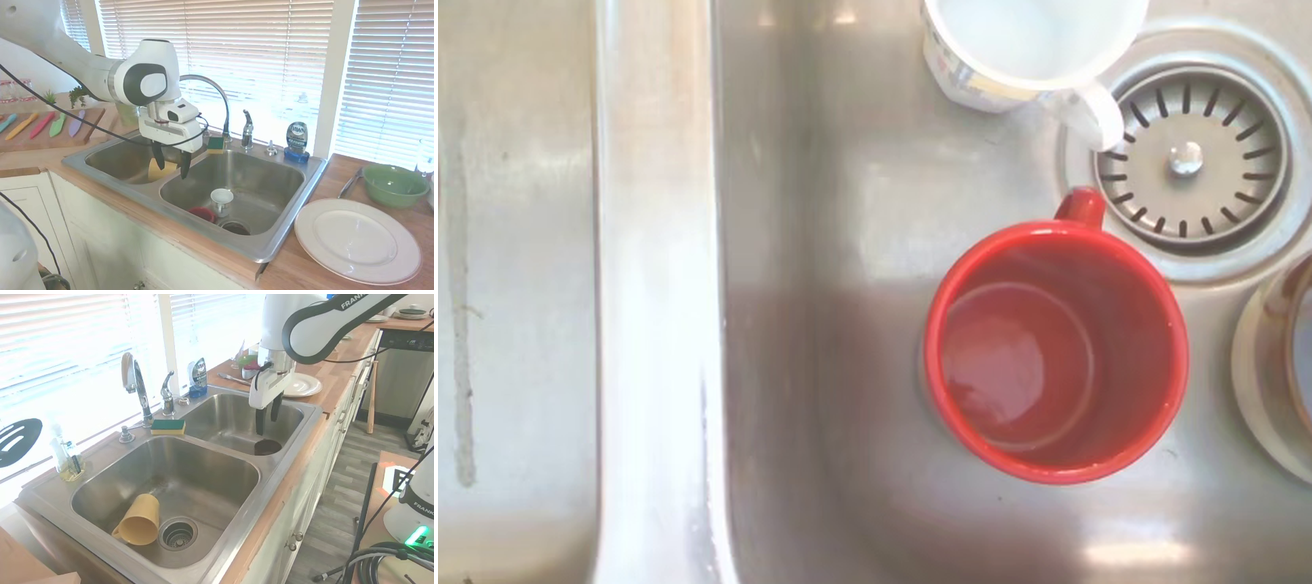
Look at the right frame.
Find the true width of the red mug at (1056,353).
Around 9.3 centimetres
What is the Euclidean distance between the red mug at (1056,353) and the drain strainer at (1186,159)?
Around 10.7 centimetres
